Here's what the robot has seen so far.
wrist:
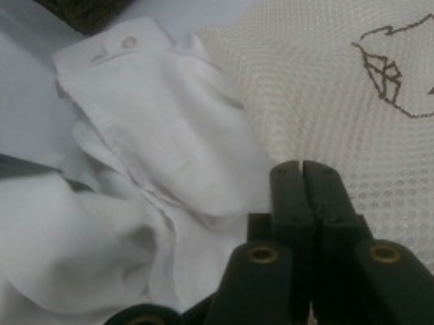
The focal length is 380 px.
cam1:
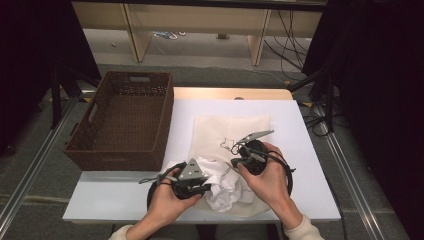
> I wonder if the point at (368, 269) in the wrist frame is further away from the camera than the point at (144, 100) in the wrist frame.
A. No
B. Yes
A
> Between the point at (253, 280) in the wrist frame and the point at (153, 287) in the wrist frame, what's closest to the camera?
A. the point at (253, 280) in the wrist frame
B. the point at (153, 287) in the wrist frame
A
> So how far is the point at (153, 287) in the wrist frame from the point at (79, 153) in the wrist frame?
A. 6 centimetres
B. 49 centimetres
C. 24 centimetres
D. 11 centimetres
D
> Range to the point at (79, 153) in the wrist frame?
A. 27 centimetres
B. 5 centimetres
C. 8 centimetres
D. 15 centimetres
A
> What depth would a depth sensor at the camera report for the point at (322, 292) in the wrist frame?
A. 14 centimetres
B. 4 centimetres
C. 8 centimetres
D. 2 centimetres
C
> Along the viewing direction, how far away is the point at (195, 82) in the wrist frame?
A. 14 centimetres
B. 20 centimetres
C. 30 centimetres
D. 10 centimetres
B
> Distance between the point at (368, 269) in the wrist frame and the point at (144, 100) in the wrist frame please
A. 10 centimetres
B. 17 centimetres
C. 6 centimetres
B
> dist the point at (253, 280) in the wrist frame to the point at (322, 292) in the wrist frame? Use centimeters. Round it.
2 centimetres
